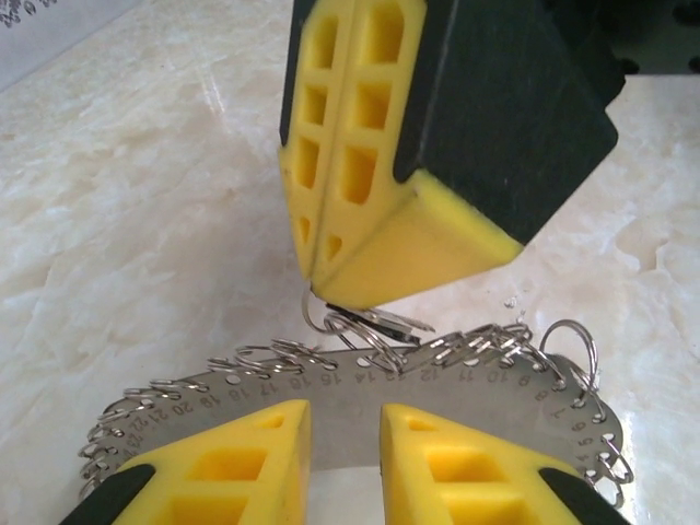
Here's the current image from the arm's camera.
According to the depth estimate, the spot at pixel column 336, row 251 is 0.09 metres from the camera.
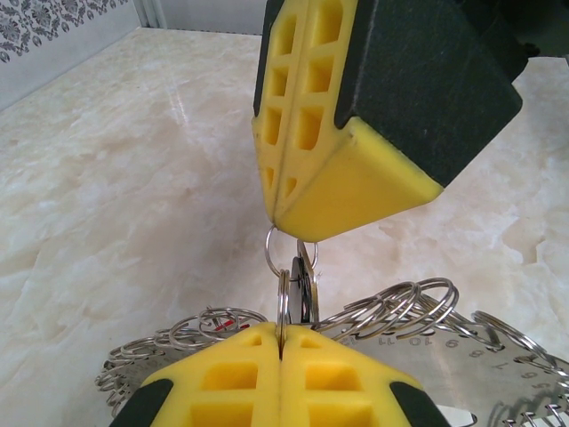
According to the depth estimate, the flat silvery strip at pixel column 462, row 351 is 0.12 metres from the camera.
